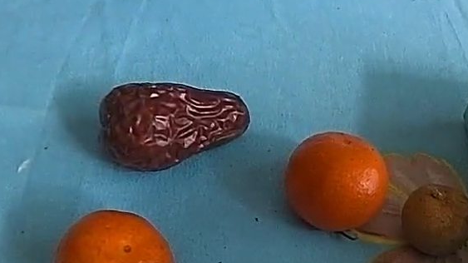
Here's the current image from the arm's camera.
(1) How much is the width of the brown oval fruit at pixel column 152, row 124? [cm]
Solution: 2.9
(2) how long the brown oval fruit at pixel column 152, row 124 in real life
[cm]
Solution: 5.5
(3) How far from the camera would you say the small brown fruit at pixel column 439, row 222 is? [cm]
Solution: 15.8
